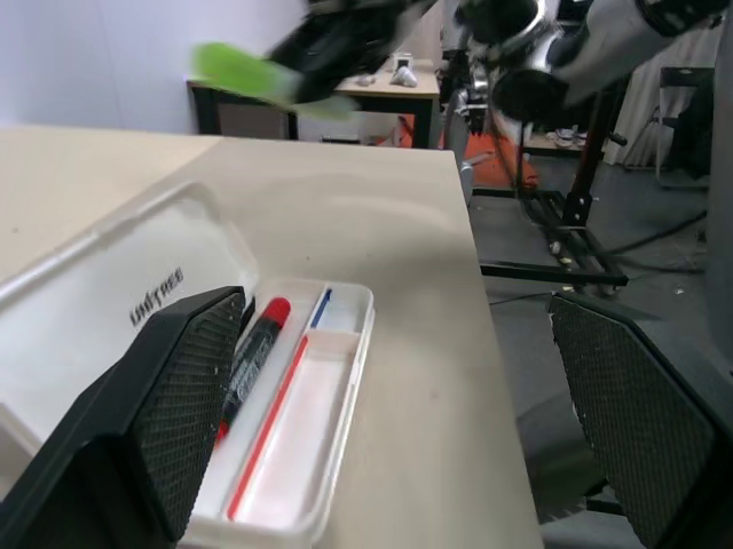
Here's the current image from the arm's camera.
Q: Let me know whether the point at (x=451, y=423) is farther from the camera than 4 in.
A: yes
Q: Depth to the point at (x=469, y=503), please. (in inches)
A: 8.0 in
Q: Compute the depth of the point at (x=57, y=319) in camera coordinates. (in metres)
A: 0.188 m
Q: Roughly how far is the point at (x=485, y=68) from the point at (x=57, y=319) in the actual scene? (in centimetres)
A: 35.1 cm
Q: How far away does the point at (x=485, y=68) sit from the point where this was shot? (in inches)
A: 14.7 in
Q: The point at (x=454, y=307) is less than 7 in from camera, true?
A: no
